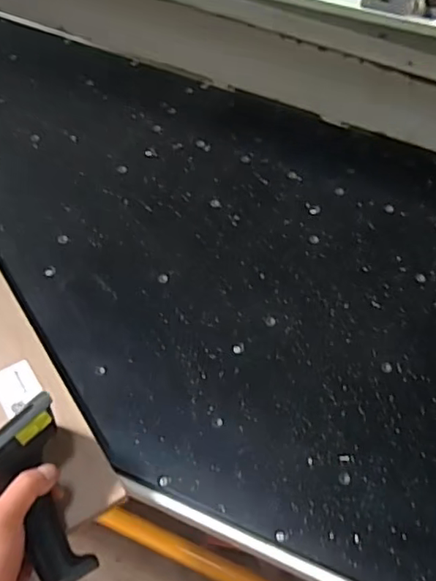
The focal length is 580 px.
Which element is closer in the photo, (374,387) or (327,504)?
(327,504)

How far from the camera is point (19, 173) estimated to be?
81.4 centimetres

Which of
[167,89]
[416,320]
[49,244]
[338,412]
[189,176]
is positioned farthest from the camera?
[167,89]

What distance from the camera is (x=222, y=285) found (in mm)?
696

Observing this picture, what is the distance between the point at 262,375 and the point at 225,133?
15.55 inches

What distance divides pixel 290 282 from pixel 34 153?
0.41 m

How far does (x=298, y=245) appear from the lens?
73.3cm

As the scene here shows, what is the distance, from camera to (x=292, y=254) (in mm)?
724

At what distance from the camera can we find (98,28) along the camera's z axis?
135.2 centimetres

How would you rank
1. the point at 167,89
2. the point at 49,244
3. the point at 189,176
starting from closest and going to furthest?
the point at 49,244 < the point at 189,176 < the point at 167,89

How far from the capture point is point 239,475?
55.6 cm

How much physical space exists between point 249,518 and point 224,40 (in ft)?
3.18

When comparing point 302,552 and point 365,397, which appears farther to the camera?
point 365,397

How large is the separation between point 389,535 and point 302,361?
0.664ft

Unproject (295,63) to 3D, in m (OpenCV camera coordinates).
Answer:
(0.153, -0.430, 1.152)

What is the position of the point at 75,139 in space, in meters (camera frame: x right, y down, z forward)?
(-0.195, -0.205, 0.844)

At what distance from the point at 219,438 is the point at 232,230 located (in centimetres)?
28.3

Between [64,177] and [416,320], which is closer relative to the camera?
[416,320]

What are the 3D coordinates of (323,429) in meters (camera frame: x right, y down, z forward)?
(0.111, 0.146, 0.583)

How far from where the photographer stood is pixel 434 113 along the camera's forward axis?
108.6 cm

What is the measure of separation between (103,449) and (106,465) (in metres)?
0.02

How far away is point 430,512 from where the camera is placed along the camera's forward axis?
1.734ft

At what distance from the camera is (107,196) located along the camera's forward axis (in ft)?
2.57
